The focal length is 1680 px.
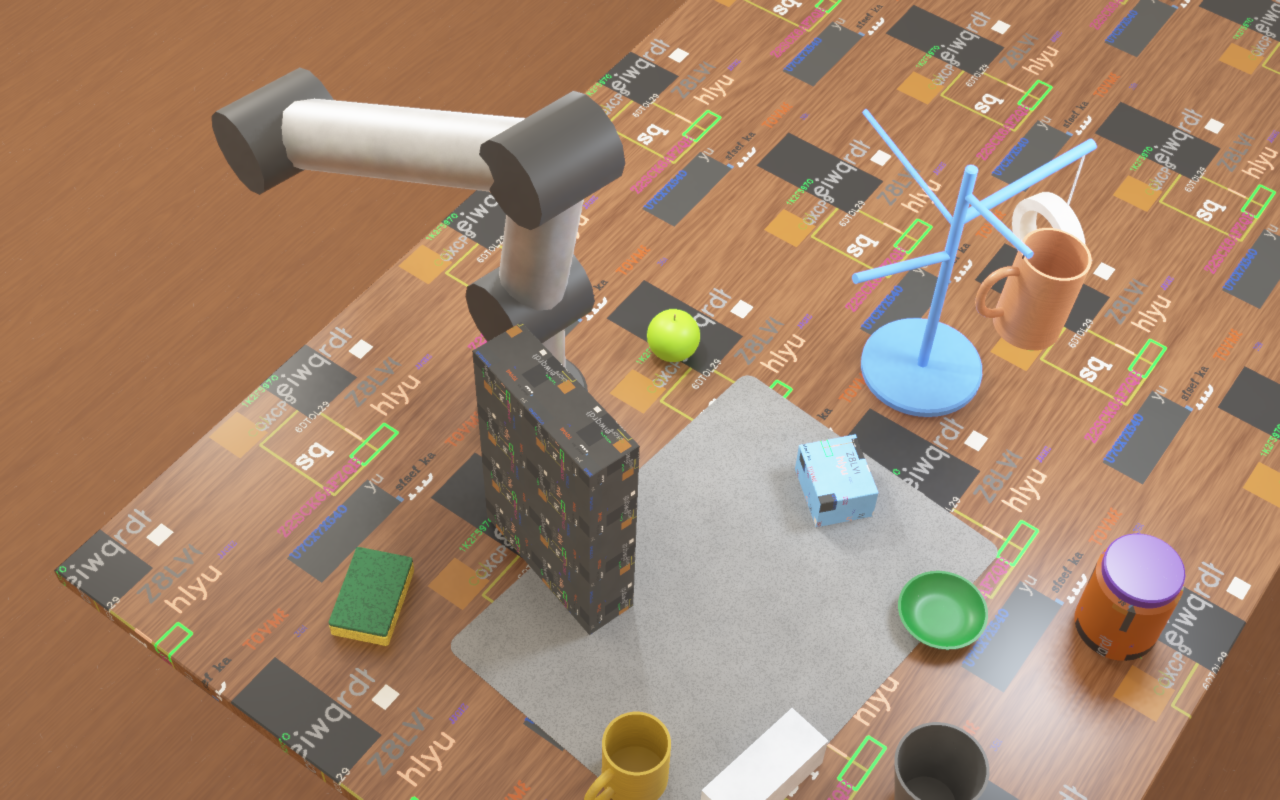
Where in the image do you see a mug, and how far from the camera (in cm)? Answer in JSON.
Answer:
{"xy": [633, 759], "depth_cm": 170.0}

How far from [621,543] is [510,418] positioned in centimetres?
17.1

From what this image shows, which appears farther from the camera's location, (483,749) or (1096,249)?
(1096,249)

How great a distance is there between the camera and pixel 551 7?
336.6 cm

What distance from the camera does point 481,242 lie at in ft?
6.97

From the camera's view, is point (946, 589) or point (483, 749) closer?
point (483, 749)

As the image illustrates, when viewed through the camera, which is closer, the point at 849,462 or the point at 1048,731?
the point at 1048,731

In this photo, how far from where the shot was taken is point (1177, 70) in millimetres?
2349

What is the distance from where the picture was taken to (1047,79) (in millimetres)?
2332

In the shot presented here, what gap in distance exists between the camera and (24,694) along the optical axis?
7.985ft

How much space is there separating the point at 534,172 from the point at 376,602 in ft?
1.71

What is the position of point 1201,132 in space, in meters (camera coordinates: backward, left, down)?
(-2.275, -0.759, -0.362)

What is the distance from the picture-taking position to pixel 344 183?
3061 mm

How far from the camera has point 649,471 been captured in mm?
1918

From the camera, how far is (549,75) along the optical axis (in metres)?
3.25

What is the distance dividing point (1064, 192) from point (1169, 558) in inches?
25.50

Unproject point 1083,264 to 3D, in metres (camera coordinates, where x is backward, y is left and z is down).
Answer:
(-1.747, -0.461, -0.141)

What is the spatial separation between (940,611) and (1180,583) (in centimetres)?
25.2
